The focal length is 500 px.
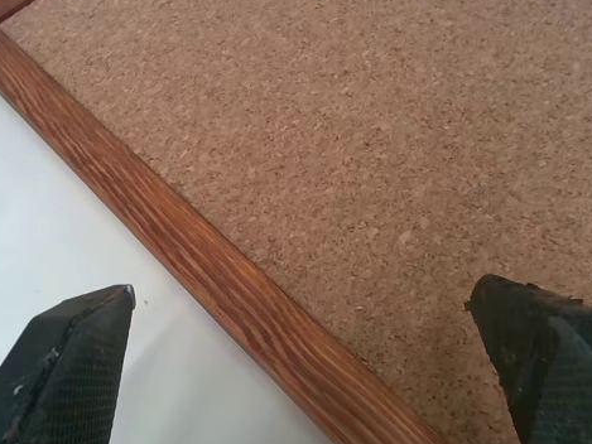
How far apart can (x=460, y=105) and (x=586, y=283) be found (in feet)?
0.203

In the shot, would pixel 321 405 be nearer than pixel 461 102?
Yes

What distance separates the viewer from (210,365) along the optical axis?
0.125 meters

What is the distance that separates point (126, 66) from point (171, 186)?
0.051 m

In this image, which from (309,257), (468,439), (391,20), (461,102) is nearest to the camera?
(468,439)

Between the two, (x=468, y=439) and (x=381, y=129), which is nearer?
(x=468, y=439)

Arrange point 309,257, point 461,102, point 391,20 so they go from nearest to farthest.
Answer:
point 309,257, point 461,102, point 391,20

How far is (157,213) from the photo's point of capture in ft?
0.464

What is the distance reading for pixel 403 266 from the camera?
0.127 meters

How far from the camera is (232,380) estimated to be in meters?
0.122

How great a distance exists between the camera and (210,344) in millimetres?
127

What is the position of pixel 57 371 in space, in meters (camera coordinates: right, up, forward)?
(-0.032, -0.020, 0.064)

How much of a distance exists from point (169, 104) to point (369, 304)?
0.296 feet

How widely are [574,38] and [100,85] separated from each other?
5.95 inches

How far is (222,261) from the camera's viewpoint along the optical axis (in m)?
0.131

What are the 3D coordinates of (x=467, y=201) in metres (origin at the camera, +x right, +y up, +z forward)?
(0.045, 0.005, 0.135)

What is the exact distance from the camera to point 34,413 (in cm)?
5.8

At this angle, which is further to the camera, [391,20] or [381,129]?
[391,20]

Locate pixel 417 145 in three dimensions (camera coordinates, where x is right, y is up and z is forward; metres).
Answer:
(0.034, 0.022, 0.145)

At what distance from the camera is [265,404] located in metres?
0.118

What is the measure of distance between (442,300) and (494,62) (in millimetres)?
82

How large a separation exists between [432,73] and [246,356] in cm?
10.2

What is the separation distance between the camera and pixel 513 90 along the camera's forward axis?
6.01 inches
